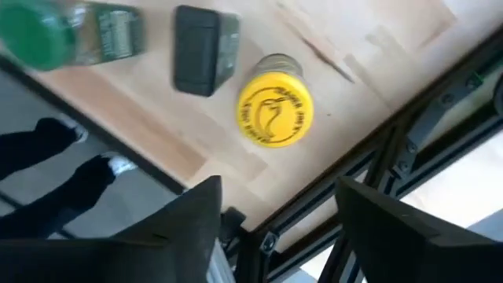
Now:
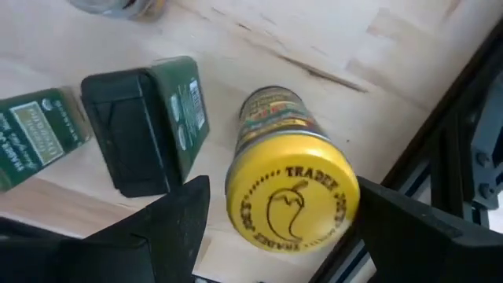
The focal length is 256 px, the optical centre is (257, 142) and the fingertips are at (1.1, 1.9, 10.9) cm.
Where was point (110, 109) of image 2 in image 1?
[188, 29]
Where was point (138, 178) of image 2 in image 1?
[189, 80]
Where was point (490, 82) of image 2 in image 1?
[433, 99]
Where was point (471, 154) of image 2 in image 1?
[403, 142]
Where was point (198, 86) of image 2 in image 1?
[237, 38]
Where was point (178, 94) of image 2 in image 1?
[227, 36]
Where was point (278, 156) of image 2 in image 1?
[274, 79]
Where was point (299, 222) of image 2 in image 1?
[274, 124]
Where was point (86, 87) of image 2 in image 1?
[181, 10]
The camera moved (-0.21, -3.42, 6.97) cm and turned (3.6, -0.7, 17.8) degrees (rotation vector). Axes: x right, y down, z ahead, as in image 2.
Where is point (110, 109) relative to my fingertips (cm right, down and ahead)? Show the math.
In image 1: (188, 29)
Lens distortion: small
Corrected for the turn = (188, 29) rotated by (-3.6, 0.7, -17.8) degrees = (165, 73)
Disparity in x = 165 - 110 = 55 px
Pixels from centre = 165 - 257 = -92 px
Depth = (focal length * move right - pixels from centre * move ahead) / disparity = (256 * (-0.21) - (-92) * 6.97) / 55 = (-53.76 - (-641.24)) / 55 = 587.48 / 55 = 10.7 cm
Right of the camera = (x - centre x) * depth / focal length = (110 - 257) * 10.7 / 256 = -6.1 cm
Down from the camera = (y - centre y) * depth / focal length = (109 - 142) * 10.7 / 256 = -1.4 cm
Offset = (right, down, depth) - fingertips = (-6.1, -1.4, 10.7) - (1.1, 1.9, 10.9) = (-7.2, -3.3, -0.2) cm
Would closing now pinch that exact spot? no
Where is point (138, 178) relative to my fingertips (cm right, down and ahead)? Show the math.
In image 1: (189, 80)
Lens distortion: small
Corrected for the turn = (189, 80) rotated by (-3.6, 0.7, -17.8) degrees = (180, 120)
Disparity in y = 120 - 178 = -58 px
Pixels from centre = 120 - 142 = -22 px
Depth = (focal length * move down - pixels from centre * move ahead) / disparity = (256 * (-3.42) - (-22) * 6.97) / (-58) = (-875.52 - (-153.34)) / (-58) = -722.18 / (-58) = 12.5 cm
Right of the camera = (x - centre x) * depth / focal length = (138 - 257) * 12.5 / 256 = -5.8 cm
Down from the camera = (y - centre y) * depth / focal length = (178 - 142) * 12.5 / 256 = 1.8 cm
Offset = (right, down, depth) - fingertips = (-5.8, 1.8, 12.5) - (1.1, 1.9, 10.9) = (-6.9, -0.1, 1.6) cm
Would closing now pinch that exact spot? no
